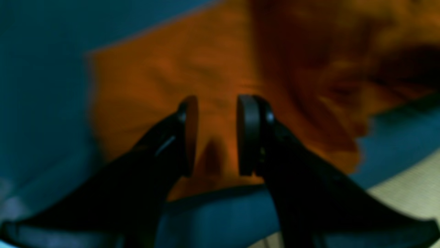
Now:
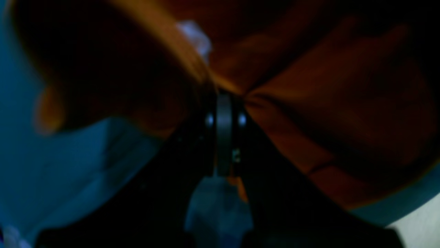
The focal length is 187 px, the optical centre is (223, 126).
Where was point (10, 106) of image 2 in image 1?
[80, 44]
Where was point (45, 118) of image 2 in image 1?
[110, 56]
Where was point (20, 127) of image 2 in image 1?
[81, 64]
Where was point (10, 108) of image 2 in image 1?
[79, 46]
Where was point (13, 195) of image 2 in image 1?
[45, 132]
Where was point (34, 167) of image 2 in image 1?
[81, 103]
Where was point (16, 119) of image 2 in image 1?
[81, 56]
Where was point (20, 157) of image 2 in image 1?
[70, 92]
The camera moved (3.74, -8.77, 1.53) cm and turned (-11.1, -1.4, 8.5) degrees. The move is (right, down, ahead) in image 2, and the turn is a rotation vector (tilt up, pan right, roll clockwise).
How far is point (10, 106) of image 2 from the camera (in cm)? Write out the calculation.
Same point in image 1: (80, 44)
Lens distortion: too large to triangulate
Estimated depth ≈ 18.0 cm
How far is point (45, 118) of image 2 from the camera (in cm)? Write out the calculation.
Same point in image 1: (110, 56)
Lens distortion: small
With the camera's turn undone = (110, 56) rotated by (11.1, 1.4, -8.5) degrees = (94, 32)
Shift in y = 32 - 118 = -86 px
Pixels from centre = 32 - 126 = -94 px
Depth = (focal length × move down - pixels from centre × move ahead) / shift = (187 × (-8.77) - (-94) × 1.53) / (-86) = (-1639.99 - (-143.82)) / (-86) = -1496.17 / (-86) = 17.4 cm
